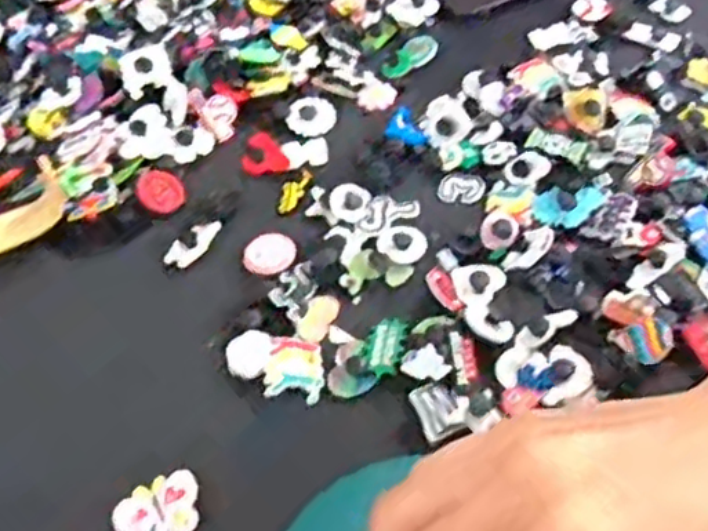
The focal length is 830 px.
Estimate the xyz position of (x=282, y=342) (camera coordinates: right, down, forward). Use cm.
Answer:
(-3.5, 3.8, 42.1)

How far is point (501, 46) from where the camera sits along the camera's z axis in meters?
0.56

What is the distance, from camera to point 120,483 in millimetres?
391

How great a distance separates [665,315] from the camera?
0.41 m

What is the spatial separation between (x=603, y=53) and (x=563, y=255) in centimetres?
18.0

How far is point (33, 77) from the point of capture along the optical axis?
544mm

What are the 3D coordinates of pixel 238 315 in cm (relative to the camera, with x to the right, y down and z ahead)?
(-5.8, 2.5, 43.4)

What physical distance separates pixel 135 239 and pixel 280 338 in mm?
107

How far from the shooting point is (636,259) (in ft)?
1.45

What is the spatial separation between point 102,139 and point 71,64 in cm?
7.3

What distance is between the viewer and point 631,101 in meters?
0.51

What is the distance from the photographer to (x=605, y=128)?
19.69 inches

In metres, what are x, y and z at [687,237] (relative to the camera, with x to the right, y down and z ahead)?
(0.184, -0.015, 0.443)

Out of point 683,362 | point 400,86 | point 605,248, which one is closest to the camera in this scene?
point 683,362

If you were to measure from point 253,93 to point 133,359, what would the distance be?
19.2 cm

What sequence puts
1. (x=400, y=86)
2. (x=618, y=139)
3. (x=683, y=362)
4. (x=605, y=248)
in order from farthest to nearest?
1. (x=400, y=86)
2. (x=618, y=139)
3. (x=605, y=248)
4. (x=683, y=362)

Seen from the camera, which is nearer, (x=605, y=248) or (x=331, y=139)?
(x=605, y=248)

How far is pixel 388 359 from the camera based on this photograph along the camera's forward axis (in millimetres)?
412

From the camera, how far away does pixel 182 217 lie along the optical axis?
48.0 cm

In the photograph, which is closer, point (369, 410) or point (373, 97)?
point (369, 410)

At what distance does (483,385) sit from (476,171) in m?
0.14

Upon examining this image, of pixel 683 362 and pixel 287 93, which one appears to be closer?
pixel 683 362

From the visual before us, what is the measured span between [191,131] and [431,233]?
0.534ft
